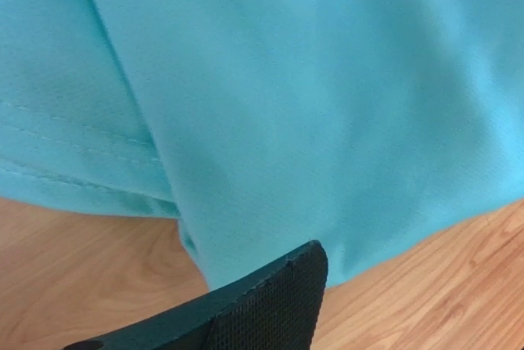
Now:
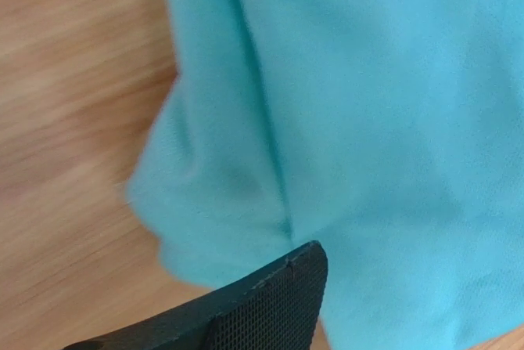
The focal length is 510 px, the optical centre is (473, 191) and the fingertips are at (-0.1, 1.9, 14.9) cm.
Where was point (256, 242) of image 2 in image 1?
[87, 145]
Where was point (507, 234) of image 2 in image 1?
[386, 141]
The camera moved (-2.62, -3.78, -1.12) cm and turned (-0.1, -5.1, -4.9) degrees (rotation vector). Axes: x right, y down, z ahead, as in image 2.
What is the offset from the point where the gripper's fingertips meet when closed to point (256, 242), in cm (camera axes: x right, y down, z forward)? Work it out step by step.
Match in image 1: (87, 145)
Lens distortion: small
Without the rotation = (87, 145) rotated by (0.1, 5.1, 4.9) degrees = (159, 118)
Disparity in y = 118 − 242 = -124 px
Pixels from centre = 118 − 191 = -73 px
Depth = (focal length × move down − pixels from centre × move ahead) ÷ disparity = (510 × (-3.78) − (-73) × (-1.12)) ÷ (-124) = (-1927.8 − 81.76) ÷ (-124) = -2009.56 ÷ (-124) = 16.2 cm
Right of the camera = (x − centre x) × depth ÷ focal length = (256 − 473) × 16.2 ÷ 510 = -6.9 cm
Down from the camera = (y − centre y) × depth ÷ focal length = (242 − 191) × 16.2 ÷ 510 = 1.6 cm
Offset = (right, down, depth) − fingertips = (-6.9, 1.6, 16.2) − (-0.1, 1.9, 14.9) = (-6.8, -0.3, 1.3) cm
Between the fingers? no
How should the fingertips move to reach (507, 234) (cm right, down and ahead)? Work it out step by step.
Match in image 1: (386, 141)
Lens distortion: small
Without the rotation = (386, 141) rotated by (0.1, 5.1, 4.9) degrees = (437, 135)
Disparity in y = 135 − 234 = -99 px
Pixels from centre = 135 − 191 = -56 px
Depth = (focal length × move down − pixels from centre × move ahead) ÷ disparity = (510 × (-3.78) − (-56) × (-1.12)) ÷ (-99) = (-1927.8 − 62.72) ÷ (-99) = -1990.52 ÷ (-99) = 20.1 cm
Right of the camera = (x − centre x) × depth ÷ focal length = (507 − 473) × 20.1 ÷ 510 = 1.3 cm
Down from the camera = (y − centre y) × depth ÷ focal length = (234 − 191) × 20.1 ÷ 510 = 1.7 cm
Offset = (right, down, depth) − fingertips = (1.3, 1.7, 20.1) − (-0.1, 1.9, 14.9) = (1.4, -0.2, 5.2) cm
Between the fingers? no
